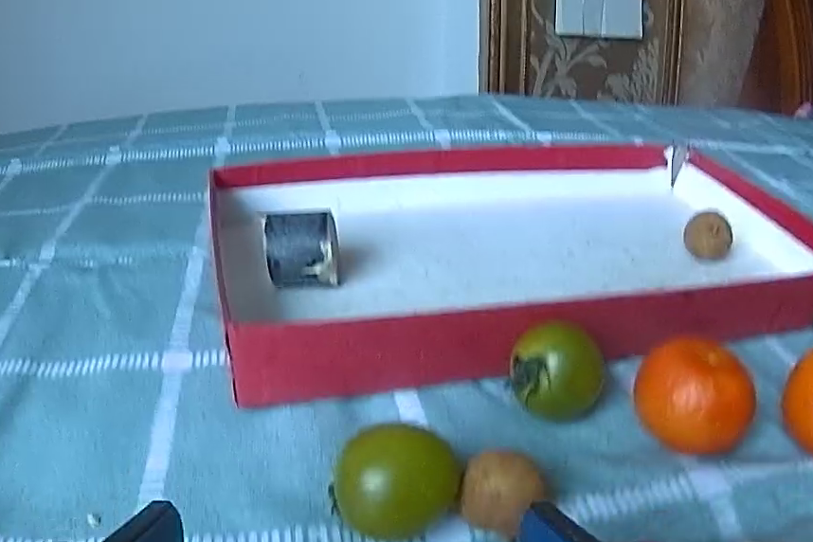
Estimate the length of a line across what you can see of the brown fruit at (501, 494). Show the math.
Real size: about 2.4 cm
Edges: (488, 531), (517, 452)
Apparent size = sqrt((517 - 488)^2 + (531 - 452)^2) = 84 px
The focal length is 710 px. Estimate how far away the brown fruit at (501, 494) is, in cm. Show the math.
Distance from the camera = focal length * real size / apparent size = 710 * 2.4 / 84 = 20.3 cm
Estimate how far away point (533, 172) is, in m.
0.43
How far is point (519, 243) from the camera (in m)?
0.38
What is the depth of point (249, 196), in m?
0.40
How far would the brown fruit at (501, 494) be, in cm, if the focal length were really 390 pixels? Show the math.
Distance from the camera = focal length * real size / apparent size = 390 * 2.4 / 84 = 11.1 cm
